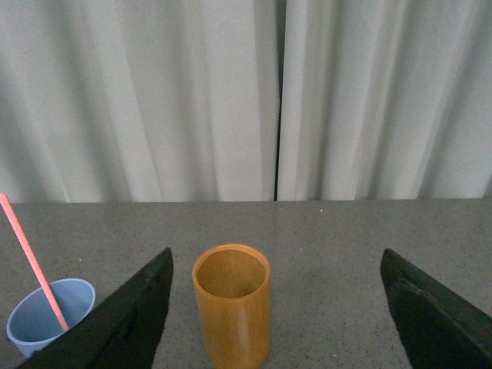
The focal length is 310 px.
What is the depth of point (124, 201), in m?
0.711
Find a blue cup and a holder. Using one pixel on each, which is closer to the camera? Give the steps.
Blue cup: pixel (48, 311), depth ≈ 34.1 cm
Holder: pixel (231, 304), depth ≈ 28.4 cm
Depths: 28.4 < 34.1
Closer to the camera: holder
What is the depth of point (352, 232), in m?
0.563
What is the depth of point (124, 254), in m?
0.524
